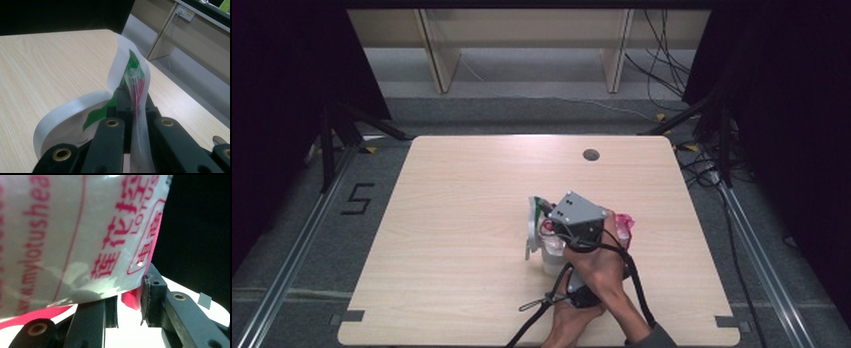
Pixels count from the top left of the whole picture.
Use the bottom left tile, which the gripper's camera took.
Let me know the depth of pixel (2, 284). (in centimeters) Approximately 4 centimeters.
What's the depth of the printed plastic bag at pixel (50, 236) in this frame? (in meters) 0.04 meters.
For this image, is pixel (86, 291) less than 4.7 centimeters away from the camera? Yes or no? No
